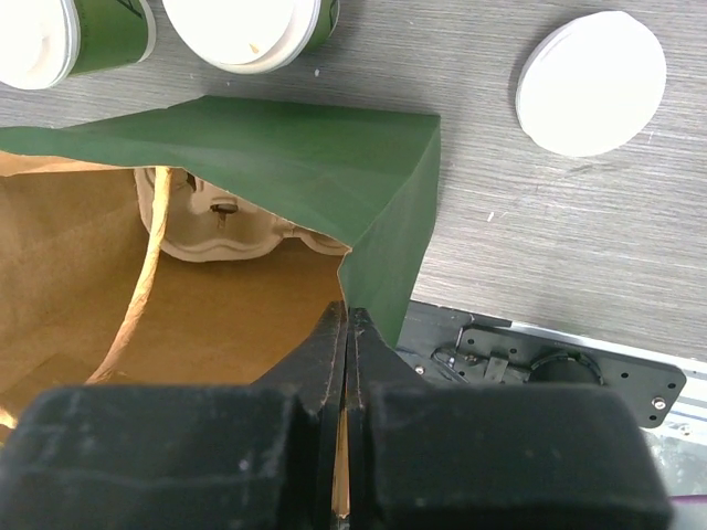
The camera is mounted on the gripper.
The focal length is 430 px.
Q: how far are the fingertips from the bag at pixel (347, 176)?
0.061 m
